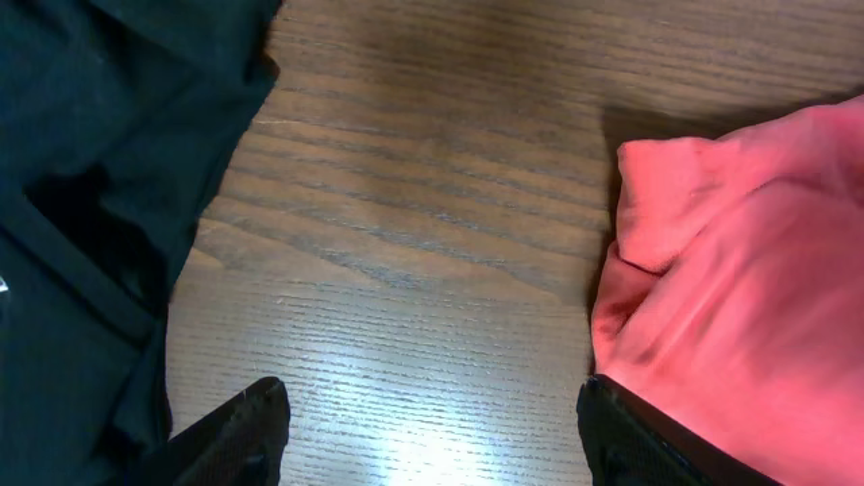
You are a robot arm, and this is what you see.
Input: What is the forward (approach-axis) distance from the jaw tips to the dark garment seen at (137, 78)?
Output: 12.4 cm
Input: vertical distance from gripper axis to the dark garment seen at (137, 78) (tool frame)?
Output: up 5.4 cm
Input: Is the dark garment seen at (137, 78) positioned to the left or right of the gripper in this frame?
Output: left
